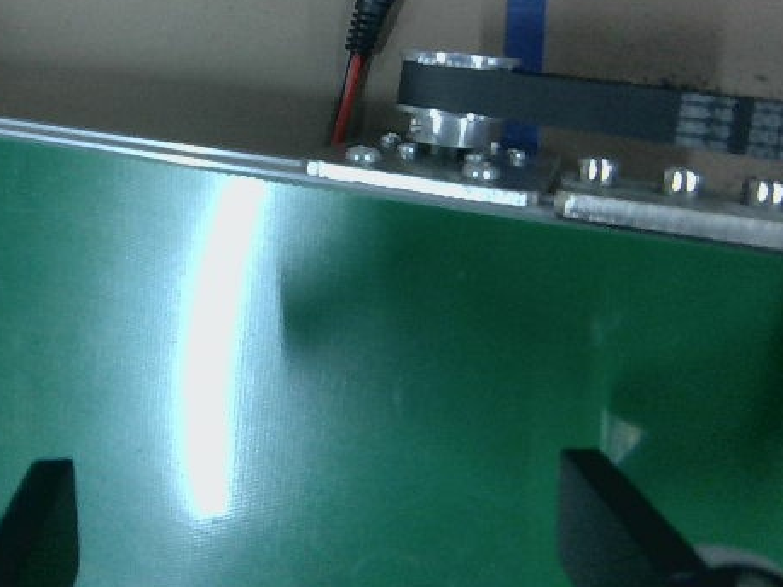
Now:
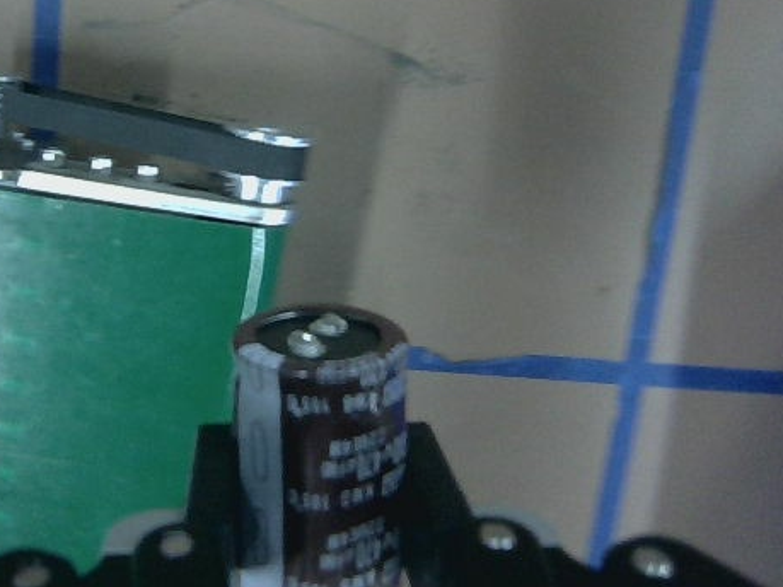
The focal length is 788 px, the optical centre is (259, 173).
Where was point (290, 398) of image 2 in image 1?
out of view
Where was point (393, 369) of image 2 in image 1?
out of view
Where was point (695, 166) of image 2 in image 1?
out of view
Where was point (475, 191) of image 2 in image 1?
out of view
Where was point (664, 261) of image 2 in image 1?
out of view
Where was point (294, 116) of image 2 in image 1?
out of view
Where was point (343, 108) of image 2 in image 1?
out of view
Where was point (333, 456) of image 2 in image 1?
out of view
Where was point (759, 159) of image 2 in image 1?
out of view
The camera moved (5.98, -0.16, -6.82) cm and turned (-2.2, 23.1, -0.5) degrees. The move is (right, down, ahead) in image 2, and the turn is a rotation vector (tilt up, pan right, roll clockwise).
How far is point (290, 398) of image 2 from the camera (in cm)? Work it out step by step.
Match in image 1: out of view, so can't triangulate
Depth ≈ 13.1 cm
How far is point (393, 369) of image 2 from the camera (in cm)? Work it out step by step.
Match in image 1: out of view, so can't triangulate
Depth ≈ 13.4 cm
